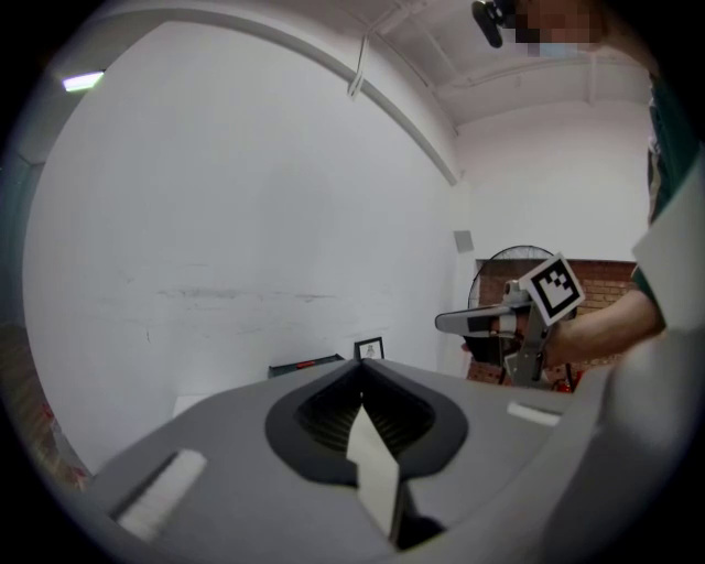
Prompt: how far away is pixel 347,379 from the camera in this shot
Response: Roughly 9.1 cm.

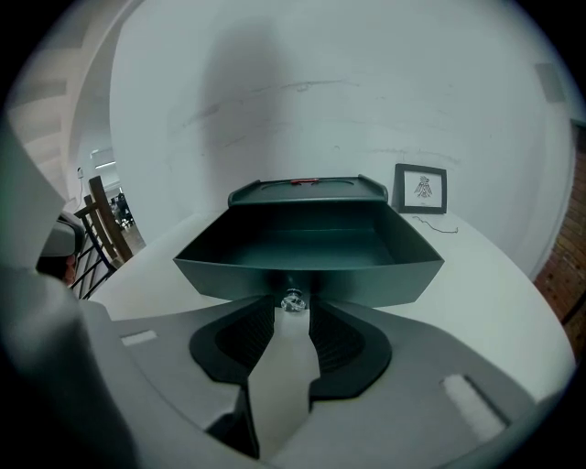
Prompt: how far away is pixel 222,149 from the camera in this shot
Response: Roughly 29.8 cm.

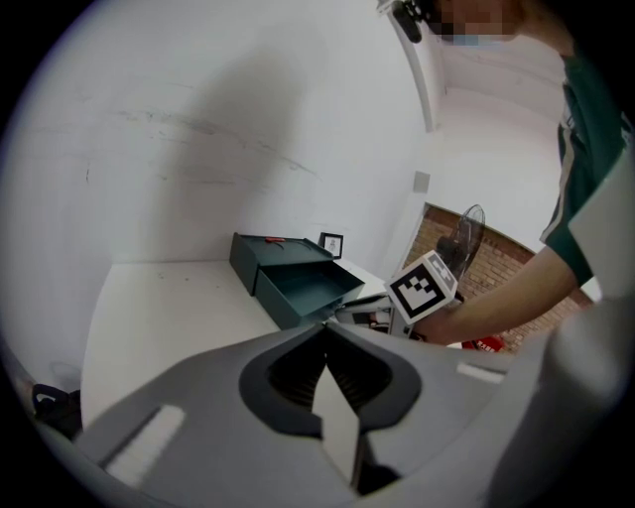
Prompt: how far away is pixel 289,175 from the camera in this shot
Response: Roughly 36.9 cm.

